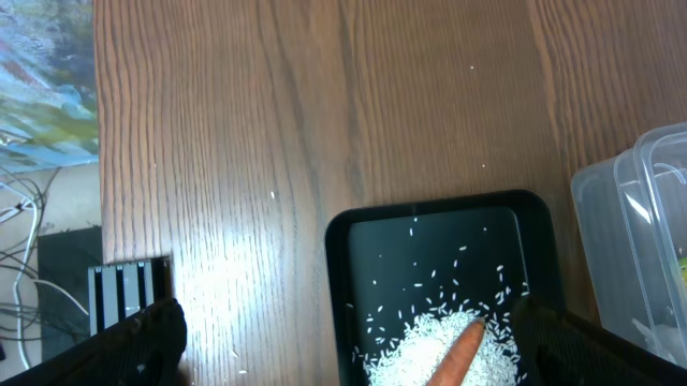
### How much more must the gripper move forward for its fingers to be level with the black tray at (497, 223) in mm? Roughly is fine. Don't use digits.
Two hundred six millimetres

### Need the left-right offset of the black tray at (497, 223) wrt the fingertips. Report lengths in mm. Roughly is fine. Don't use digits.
One hundred forty millimetres right

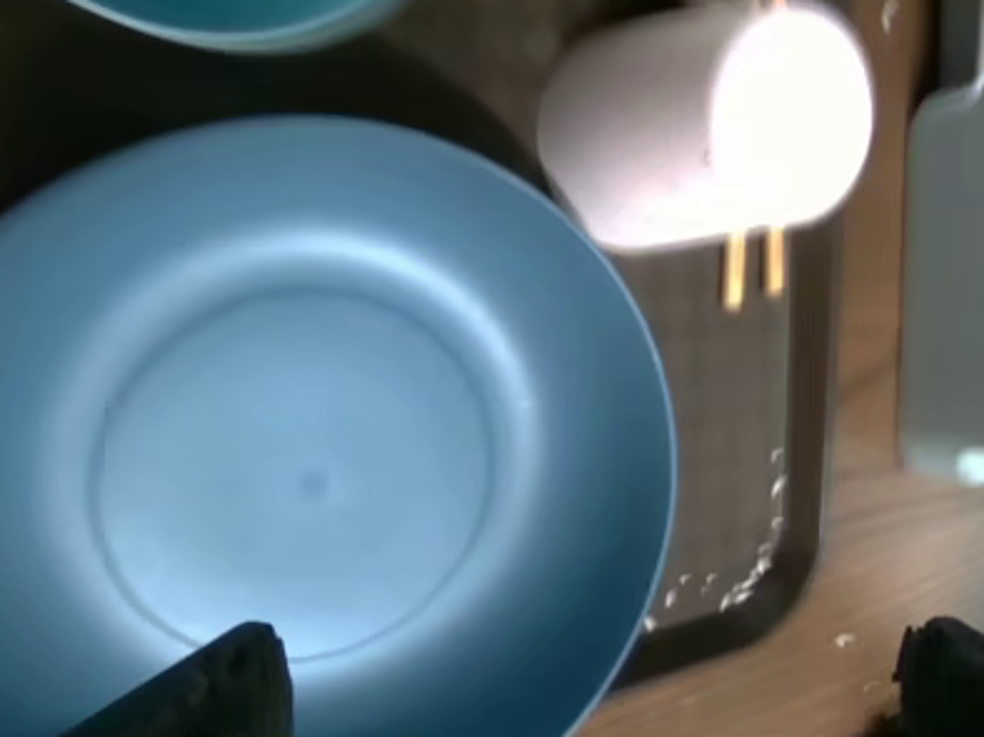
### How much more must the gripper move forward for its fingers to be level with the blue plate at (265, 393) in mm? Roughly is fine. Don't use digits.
One hundred forty millimetres

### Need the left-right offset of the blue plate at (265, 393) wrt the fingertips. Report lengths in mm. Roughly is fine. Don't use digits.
Ninety-five millimetres left

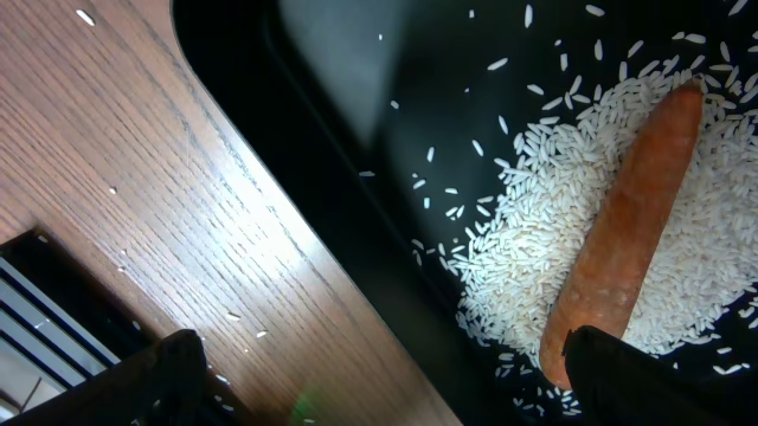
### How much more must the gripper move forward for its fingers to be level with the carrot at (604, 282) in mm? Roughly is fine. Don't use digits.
Forty-seven millimetres

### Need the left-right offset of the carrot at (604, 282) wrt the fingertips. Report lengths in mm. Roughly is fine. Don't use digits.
Eighty-four millimetres right

